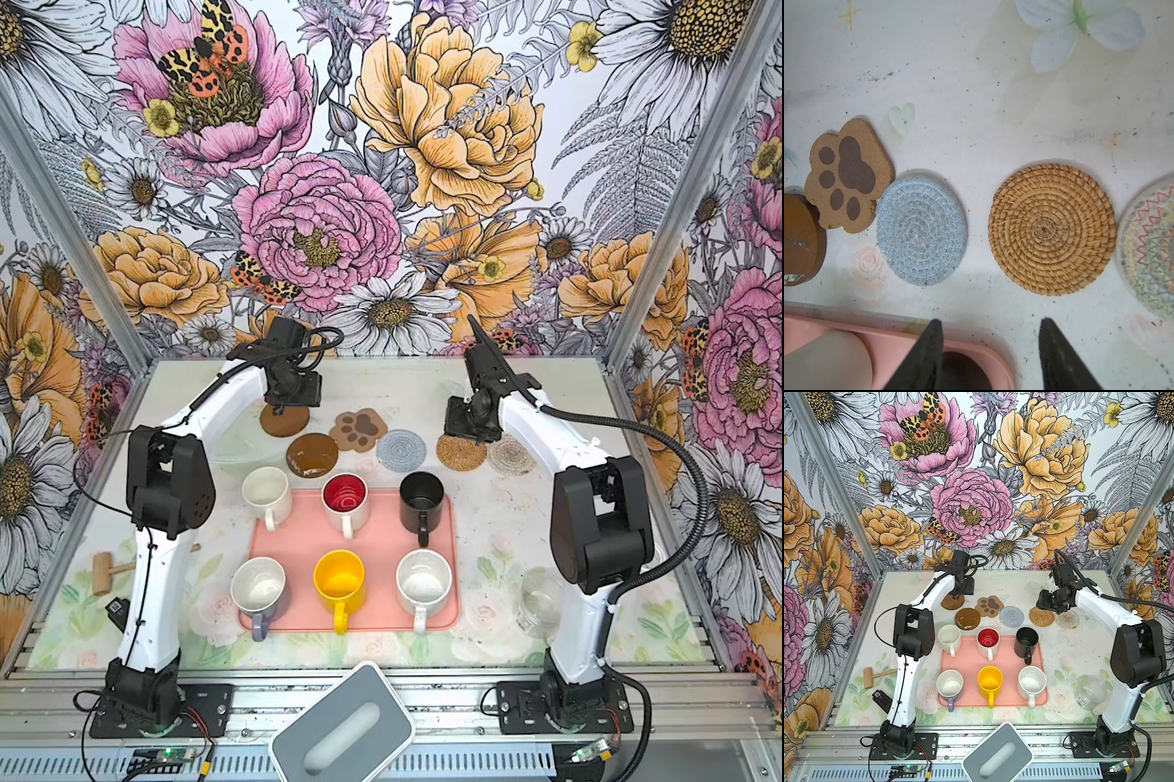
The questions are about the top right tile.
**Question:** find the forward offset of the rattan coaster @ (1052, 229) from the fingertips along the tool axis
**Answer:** 0.099 m

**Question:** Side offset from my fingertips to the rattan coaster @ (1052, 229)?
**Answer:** right: 0.055 m

